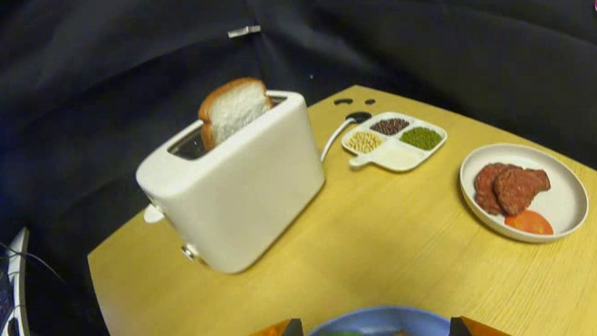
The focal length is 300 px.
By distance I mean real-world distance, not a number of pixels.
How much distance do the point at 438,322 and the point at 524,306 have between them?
0.348 feet

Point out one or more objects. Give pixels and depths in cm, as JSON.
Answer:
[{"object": "white plate", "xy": [566, 204], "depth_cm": 28.5}, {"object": "tomato slice", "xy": [528, 222], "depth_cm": 28.2}, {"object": "wooden table", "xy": [389, 254], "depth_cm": 31.5}, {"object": "white divided dish", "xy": [397, 139], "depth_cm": 47.6}, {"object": "white toaster", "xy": [240, 190], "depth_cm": 30.2}, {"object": "blue plate", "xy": [439, 331], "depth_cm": 20.4}]

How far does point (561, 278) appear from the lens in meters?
0.211

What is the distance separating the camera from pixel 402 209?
37.0cm

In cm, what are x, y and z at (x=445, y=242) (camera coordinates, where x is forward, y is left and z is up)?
(30.8, -17.1, -9.9)

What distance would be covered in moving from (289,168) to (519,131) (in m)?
0.460

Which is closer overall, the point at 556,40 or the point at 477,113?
the point at 556,40

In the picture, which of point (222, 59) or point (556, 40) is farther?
point (222, 59)

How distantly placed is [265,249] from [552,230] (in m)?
0.366

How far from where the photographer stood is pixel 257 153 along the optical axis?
1.008 feet

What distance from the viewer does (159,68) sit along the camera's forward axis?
74.8 cm

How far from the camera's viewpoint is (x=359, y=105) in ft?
2.127

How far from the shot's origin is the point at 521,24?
0.350 metres

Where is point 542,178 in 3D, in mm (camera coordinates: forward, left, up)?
(322, -344, -5)

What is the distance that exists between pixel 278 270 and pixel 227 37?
799mm

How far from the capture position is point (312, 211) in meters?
0.406

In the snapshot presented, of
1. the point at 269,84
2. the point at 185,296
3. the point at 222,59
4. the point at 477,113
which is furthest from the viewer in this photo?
the point at 269,84

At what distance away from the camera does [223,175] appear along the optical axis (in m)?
0.280
